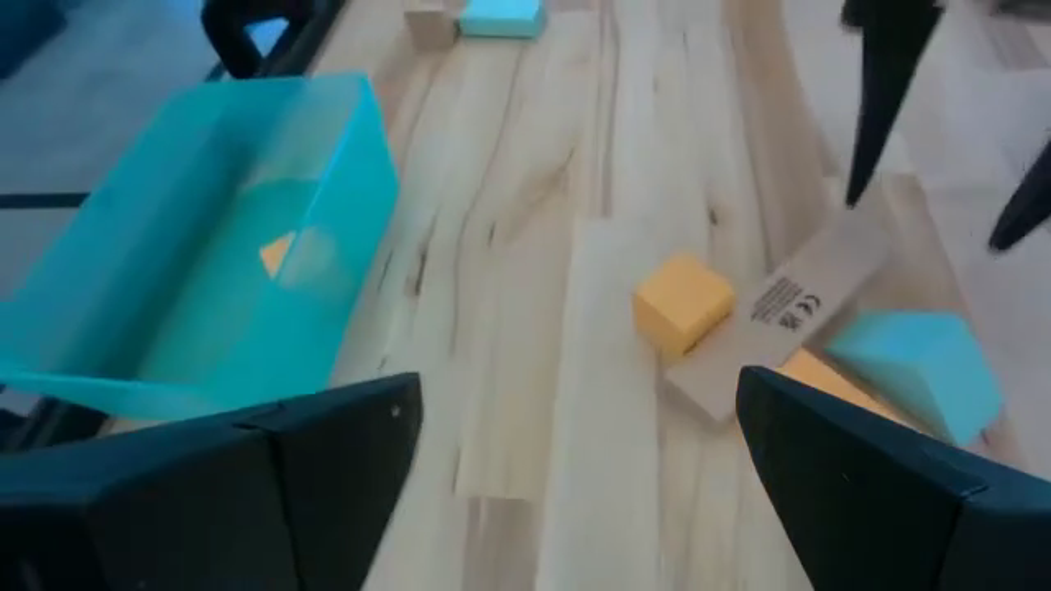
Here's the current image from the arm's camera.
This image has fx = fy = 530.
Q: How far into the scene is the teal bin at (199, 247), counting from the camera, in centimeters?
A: Its depth is about 31.3 cm.
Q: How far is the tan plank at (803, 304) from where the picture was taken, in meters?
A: About 0.240 m.
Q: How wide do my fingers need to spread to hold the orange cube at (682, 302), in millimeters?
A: Probably around 41 mm.
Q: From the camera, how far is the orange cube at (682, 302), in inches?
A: The depth is 8.7 in.
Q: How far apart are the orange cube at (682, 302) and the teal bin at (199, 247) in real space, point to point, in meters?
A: It comes to 0.278 m.
